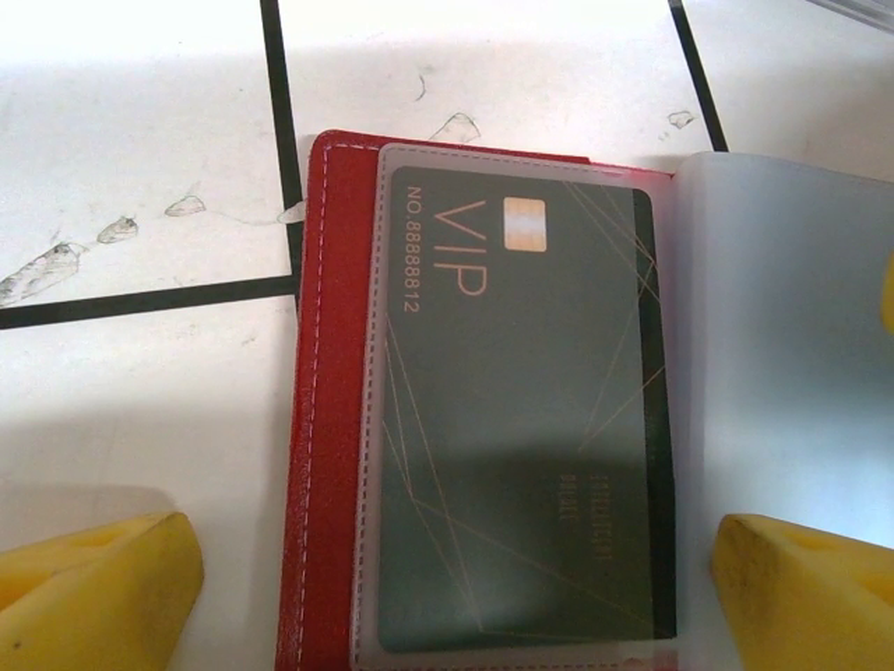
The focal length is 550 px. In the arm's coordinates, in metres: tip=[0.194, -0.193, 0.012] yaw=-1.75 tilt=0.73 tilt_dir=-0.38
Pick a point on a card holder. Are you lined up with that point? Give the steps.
Card holder: pixel (321, 559)
Where the gripper would land if lowered vertically: (452, 540)
Gap right in the image ≈ -0.022 m
Gap up in the image ≈ -0.003 m
Image right, in the arm's axes = (cos(yaw), sin(yaw)) = (cos(-1.75), sin(-1.75)) = (-0.178, -0.984)
Image up, in the arm's axes = (-sin(yaw), cos(yaw)) = (0.984, -0.178)
Move = gap right × image right + gap up × image up = -0.022 × (-0.178, -0.984) + (-0.003) × (0.984, -0.178) = (0.001, 0.022) m
Target = tip + move = (0.194, -0.193) + (0.001, 0.022) = (0.195, -0.171) m
Distance to move = √(0.001² + 0.022²) = 0.022 m
Lined up (within 0.02 m)? 0.022 ≥ 0.02, so no
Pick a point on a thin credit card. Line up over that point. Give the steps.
Thin credit card: pixel (525, 531)
Where the gripper would land if lowered vertically: (452, 540)
Gap right in the image ≈ 0.013 m
Gap up in the image ≈ 0.002 m
Image right, in the arm's axes = (cos(yaw), sin(yaw)) = (cos(-1.75), sin(-1.75)) = (-0.178, -0.984)
Image up, in the arm's axes = (-sin(yaw), cos(yaw)) = (0.984, -0.178)
Move = gap right × image right + gap up × image up = 0.013 × (-0.178, -0.984) + 0.002 × (0.984, -0.178) = (0.000, -0.013) m
Target = tip + move = (0.194, -0.193) + (0.000, -0.013) = (0.194, -0.206) m
Distance to move = √(0.000² + (-0.013)²) = 0.013 m
Lined up to begin with (within 0.02 m)? 0.013 < 0.02, so yes
